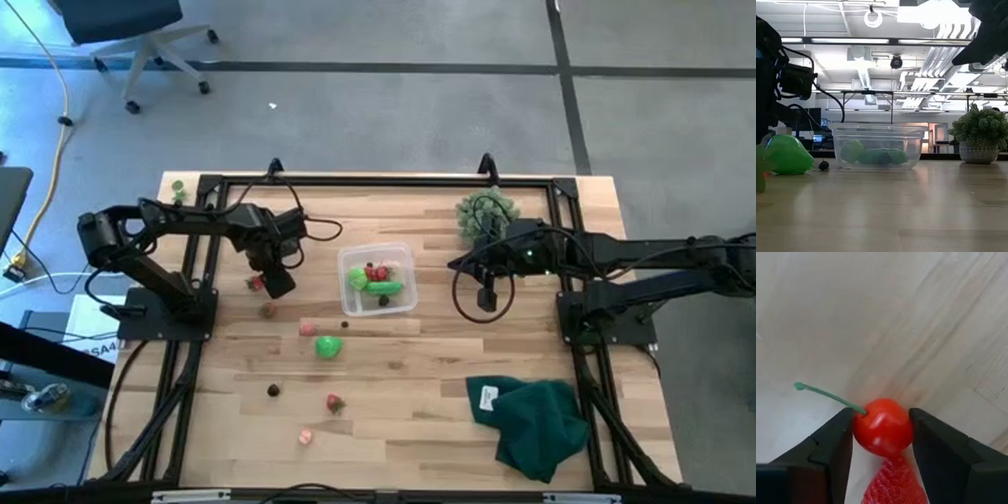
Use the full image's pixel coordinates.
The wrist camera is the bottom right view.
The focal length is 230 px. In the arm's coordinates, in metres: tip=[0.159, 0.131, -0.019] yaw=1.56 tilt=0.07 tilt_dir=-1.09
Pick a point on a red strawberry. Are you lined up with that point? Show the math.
Red strawberry: pixel (893, 483)
Spot straight below the gripper: (886, 419)
Gap right in the image ≈ 0.004 m
Gap up in the image ≈ -0.024 m
Image right, in the arm's axes = (cos(yaw), sin(yaw)) = (cos(1.56), sin(1.56)) = (0.011, 1.000)
Image up, in the arm's axes = (-sin(yaw), cos(yaw)) = (-1.000, 0.011)
Move = gap right × image right + gap up × image up = 0.004 × (0.011, 1.000) + (-0.024) × (-1.000, 0.011) = (0.024, 0.004) m
Goal = tip + move = (0.159, 0.131) + (0.024, 0.004) = (0.183, 0.135) m
Distance to move = √(0.024² + 0.004²) = 0.024 m
Lined up (within 0.02 m)? 0.024 ≥ 0.02, so no
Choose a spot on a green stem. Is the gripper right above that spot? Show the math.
Green stem: pixel (829, 395)
Spot straight below the gripper: (886, 419)
Gap right in the image ≈ -0.025 m
Gap up in the image ≈ 0.016 m
Image right, in the arm's axes = (cos(yaw), sin(yaw)) = (cos(1.56), sin(1.56)) = (0.011, 1.000)
Image up, in the arm's axes = (-sin(yaw), cos(yaw)) = (-1.000, 0.011)
Move = gap right × image right + gap up × image up = -0.025 × (0.011, 1.000) + 0.016 × (-1.000, 0.011) = (-0.016, -0.025) m
Goal = tip + move = (0.159, 0.131) + (-0.016, -0.025) = (0.143, 0.106) m
Distance to move = √((-0.016)² + (-0.025)²) = 0.030 m
Lined up (within 0.02 m)? 0.030 ≥ 0.02, so no
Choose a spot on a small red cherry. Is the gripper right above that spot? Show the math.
Small red cherry: pixel (883, 426)
Spot straight below the gripper: (886, 419)
Gap right in the image ≈ -0.001 m
Gap up in the image ≈ 0.006 m (measured in the arm's xy plane; from this camera angle, the point appears below the landing spot)
Image right, in the arm's axes = (cos(yaw), sin(yaw)) = (cos(1.56), sin(1.56)) = (0.011, 1.000)
Image up, in the arm's axes = (-sin(yaw), cos(yaw)) = (-1.000, 0.011)
Move = gap right × image right + gap up × image up = -0.001 × (0.011, 1.000) + 0.006 × (-1.000, 0.011) = (-0.006, -0.001) m
Goal = tip + move = (0.159, 0.131) + (-0.006, -0.001) = (0.153, 0.130) m
Distance to move = √((-0.006)² + (-0.001)²) = 0.006 m
Lined up (within 0.02 m)? 0.006 < 0.02, so yes
